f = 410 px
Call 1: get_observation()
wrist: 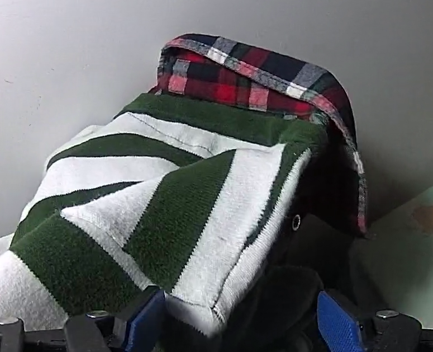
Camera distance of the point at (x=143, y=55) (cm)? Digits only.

30.7

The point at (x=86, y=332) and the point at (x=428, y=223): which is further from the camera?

point at (x=428, y=223)

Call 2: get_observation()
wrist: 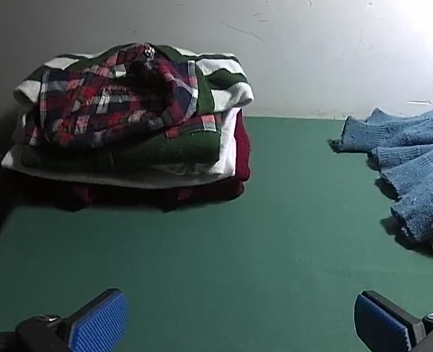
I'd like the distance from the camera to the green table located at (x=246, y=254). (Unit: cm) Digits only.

37.5

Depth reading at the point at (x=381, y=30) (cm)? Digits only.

52.2

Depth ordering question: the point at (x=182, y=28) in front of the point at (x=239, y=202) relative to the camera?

no

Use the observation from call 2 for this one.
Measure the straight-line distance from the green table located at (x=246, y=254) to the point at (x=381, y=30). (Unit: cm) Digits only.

37.2

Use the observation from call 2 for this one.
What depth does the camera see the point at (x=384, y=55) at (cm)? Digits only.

53.9

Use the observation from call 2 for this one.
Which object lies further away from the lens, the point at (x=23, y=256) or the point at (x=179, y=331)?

point at (x=23, y=256)

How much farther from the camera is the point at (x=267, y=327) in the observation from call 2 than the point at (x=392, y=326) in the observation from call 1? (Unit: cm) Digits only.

22.4

